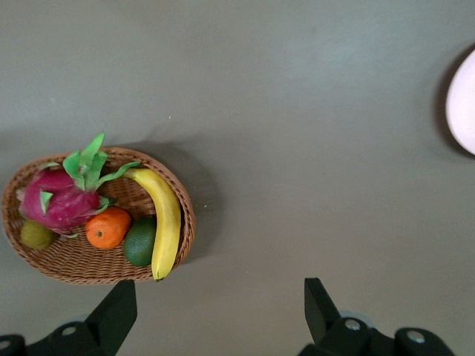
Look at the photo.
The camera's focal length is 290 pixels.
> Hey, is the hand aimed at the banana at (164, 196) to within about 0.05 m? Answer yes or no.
No.
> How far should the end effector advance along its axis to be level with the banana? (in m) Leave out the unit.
0.316
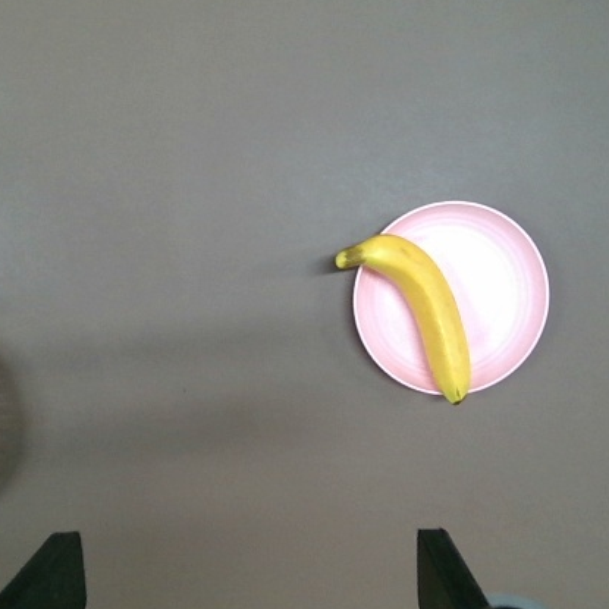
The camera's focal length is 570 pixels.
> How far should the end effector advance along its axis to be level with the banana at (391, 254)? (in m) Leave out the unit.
0.393
